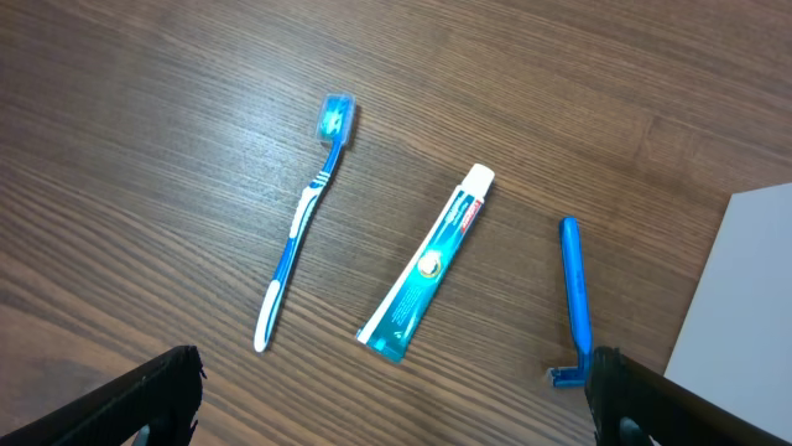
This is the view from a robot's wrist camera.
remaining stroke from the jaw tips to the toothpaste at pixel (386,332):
14.0 centimeters
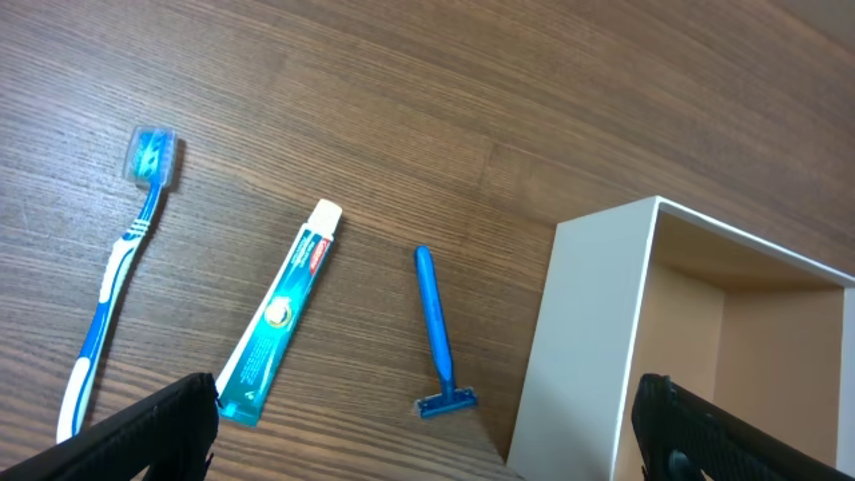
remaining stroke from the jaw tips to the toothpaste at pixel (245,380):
12.4 centimeters
